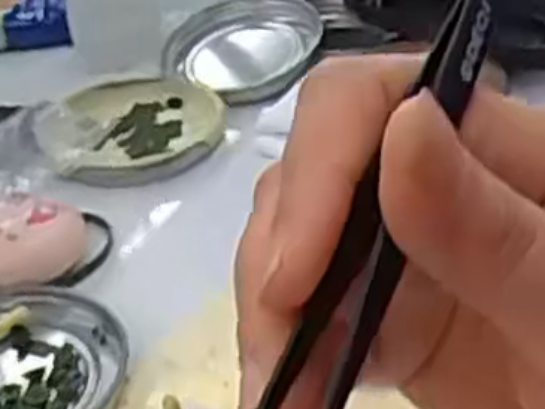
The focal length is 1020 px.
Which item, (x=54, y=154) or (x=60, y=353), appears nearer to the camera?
(x=60, y=353)

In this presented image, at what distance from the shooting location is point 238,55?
1.675ft

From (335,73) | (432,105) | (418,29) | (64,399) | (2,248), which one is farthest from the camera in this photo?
(418,29)

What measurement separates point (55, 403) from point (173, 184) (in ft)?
0.427

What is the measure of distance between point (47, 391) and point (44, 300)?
41 mm

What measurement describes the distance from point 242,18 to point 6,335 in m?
0.235

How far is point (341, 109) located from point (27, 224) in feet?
0.699

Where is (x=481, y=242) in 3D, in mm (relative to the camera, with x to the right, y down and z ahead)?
(33, 6, 159)

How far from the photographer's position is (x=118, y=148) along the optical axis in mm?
452

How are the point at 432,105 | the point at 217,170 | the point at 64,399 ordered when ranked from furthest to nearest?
the point at 217,170, the point at 64,399, the point at 432,105

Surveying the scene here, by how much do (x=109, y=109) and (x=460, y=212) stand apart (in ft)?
1.112

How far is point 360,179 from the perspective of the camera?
17.0 cm

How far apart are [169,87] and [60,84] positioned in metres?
0.092

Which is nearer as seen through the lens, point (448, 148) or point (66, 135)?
point (448, 148)

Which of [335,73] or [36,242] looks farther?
[36,242]

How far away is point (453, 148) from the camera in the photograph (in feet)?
0.516

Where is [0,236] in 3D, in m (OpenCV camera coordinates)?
(-0.094, 0.011, 0.355)

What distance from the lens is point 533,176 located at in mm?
184

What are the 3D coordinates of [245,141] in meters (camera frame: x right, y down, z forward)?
(-0.012, -0.028, 0.445)

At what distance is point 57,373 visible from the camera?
326mm

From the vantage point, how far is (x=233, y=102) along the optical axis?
18.75 inches

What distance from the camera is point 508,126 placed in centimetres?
18.5

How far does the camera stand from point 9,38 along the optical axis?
54.2 cm
